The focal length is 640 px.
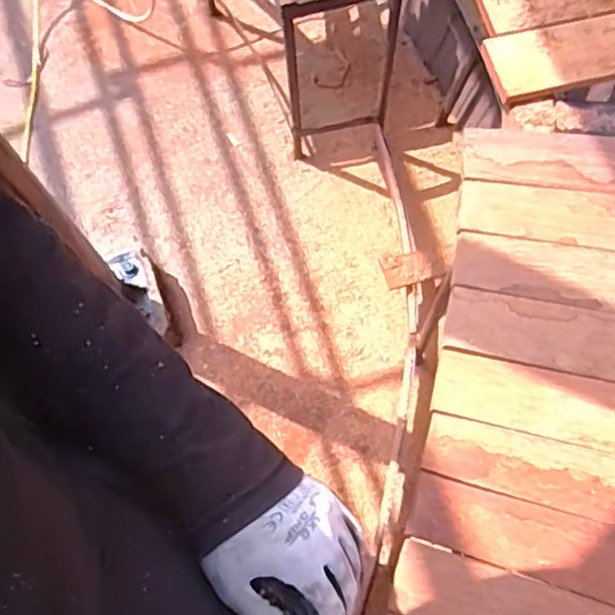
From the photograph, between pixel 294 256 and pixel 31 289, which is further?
pixel 294 256

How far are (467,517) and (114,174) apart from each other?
1306mm

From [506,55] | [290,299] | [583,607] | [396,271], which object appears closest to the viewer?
[583,607]

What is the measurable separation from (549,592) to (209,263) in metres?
1.132

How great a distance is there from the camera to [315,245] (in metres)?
1.459

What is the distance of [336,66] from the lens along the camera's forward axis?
1.610 metres

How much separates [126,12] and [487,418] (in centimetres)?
160.1

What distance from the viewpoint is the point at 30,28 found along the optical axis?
1.677 m

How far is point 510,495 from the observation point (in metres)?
0.459

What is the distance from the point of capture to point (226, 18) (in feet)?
5.435

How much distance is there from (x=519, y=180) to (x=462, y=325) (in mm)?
145

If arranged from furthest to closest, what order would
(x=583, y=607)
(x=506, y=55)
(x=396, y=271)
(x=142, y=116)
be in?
(x=142, y=116) > (x=396, y=271) > (x=506, y=55) > (x=583, y=607)

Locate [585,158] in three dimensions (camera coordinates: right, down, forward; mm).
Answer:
(242, -129, 559)

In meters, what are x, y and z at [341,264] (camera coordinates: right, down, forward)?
(0.076, -0.094, 1.446)

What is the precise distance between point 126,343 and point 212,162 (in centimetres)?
121.7

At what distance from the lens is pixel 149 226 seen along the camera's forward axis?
149.1cm

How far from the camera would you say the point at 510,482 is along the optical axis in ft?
1.517

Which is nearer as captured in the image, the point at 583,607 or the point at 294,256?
the point at 583,607

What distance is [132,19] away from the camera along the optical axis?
1.664 meters

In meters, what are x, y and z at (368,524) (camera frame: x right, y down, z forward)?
(0.118, 0.424, 1.212)

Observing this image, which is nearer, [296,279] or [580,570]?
[580,570]

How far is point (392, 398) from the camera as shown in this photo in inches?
51.35

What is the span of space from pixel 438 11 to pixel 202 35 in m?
0.583
